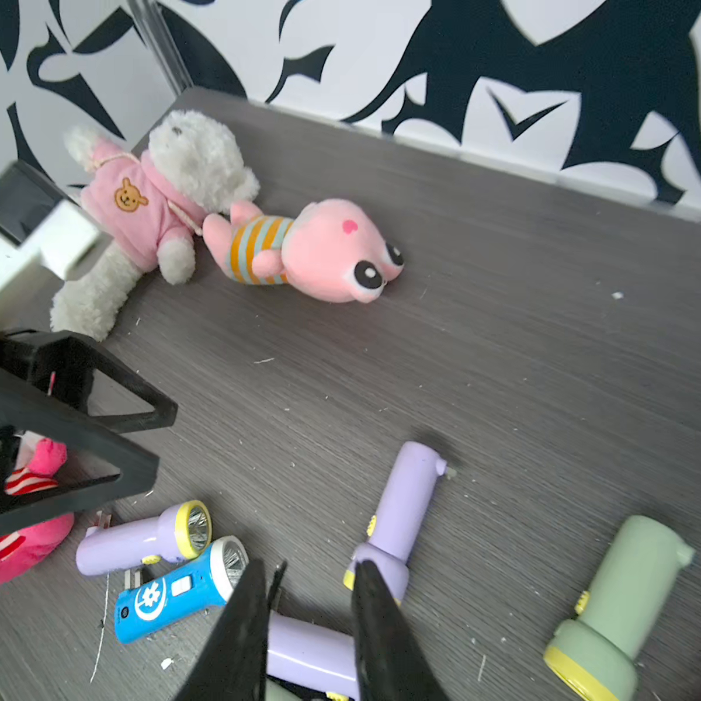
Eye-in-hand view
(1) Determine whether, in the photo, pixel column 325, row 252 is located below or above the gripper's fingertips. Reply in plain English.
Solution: Pixel column 325, row 252 appears above the gripper's fingertips in the photo.
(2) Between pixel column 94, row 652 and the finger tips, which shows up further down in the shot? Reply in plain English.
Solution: Pixel column 94, row 652 is further down in the shot.
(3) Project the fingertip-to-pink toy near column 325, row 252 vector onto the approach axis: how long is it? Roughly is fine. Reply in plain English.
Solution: Close to 31 centimeters.
